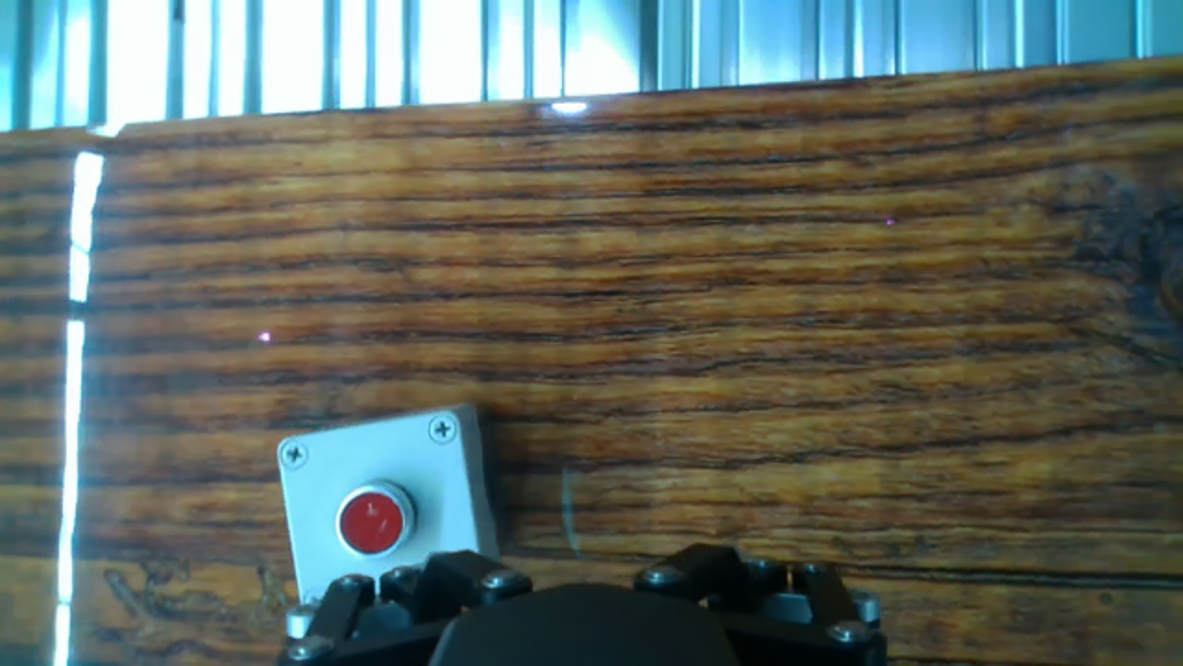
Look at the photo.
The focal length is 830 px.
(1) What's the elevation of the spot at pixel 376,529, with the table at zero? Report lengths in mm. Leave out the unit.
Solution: 93
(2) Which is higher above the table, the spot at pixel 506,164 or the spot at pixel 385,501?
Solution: spot at pixel 385,501
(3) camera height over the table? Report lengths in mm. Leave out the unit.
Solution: 400
